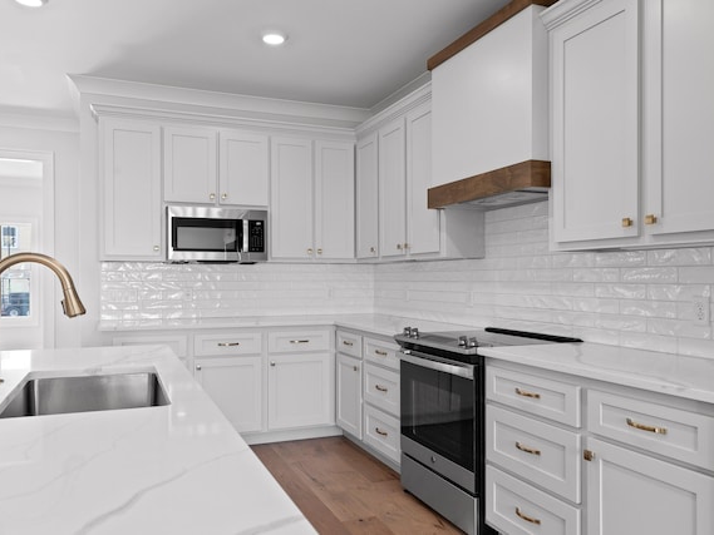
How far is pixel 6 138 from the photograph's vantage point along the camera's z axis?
500cm

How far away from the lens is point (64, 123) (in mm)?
5151

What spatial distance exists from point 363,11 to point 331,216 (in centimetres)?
189

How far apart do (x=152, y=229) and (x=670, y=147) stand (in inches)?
132

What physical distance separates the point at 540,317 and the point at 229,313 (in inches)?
99.5

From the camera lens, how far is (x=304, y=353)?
4.39 meters

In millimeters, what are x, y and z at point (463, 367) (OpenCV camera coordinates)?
(484, 456, 2733)

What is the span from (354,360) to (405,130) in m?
1.60

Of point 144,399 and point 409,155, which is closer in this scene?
point 144,399

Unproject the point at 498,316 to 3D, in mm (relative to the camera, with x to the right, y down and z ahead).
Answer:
(839, 290, 3566)

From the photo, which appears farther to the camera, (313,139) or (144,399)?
(313,139)

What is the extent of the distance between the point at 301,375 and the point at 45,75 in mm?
2776

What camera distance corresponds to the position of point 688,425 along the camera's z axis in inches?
69.5

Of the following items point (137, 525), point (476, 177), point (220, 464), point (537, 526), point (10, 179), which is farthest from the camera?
point (10, 179)

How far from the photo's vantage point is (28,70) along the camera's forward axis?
13.2 feet

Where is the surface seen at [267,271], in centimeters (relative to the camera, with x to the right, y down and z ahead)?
(-73, 3, 491)

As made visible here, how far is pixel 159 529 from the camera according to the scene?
0.76m

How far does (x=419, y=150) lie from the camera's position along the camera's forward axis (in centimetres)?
385

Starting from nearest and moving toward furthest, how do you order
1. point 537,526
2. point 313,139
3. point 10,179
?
point 537,526, point 313,139, point 10,179

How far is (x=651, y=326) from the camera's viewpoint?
2.55m

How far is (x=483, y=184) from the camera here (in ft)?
9.64

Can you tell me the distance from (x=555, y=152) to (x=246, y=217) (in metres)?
2.52

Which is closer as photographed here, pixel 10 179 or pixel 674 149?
pixel 674 149
